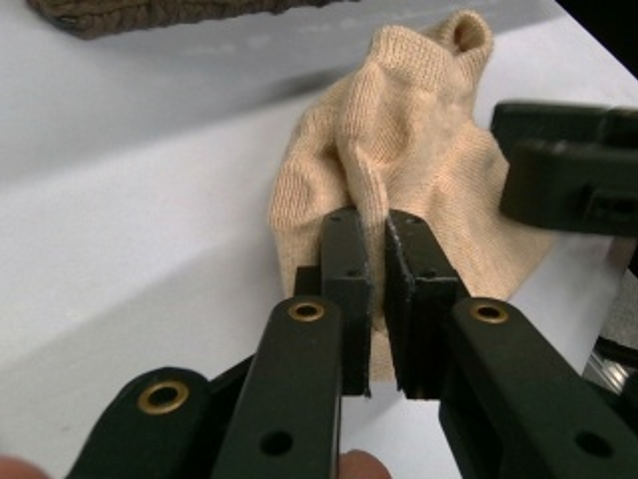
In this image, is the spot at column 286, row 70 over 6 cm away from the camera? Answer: Yes
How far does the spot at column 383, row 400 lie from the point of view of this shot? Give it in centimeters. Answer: The camera is 11.2 cm from the spot at column 383, row 400.
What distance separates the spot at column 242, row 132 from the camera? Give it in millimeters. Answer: About 135 mm from the camera.
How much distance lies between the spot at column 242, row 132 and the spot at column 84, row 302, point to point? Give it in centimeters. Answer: I get 6.8 cm.
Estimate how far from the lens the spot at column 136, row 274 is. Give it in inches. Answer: Estimated at 4.0 in.
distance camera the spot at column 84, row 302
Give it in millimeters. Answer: The spot at column 84, row 302 sits about 93 mm away.
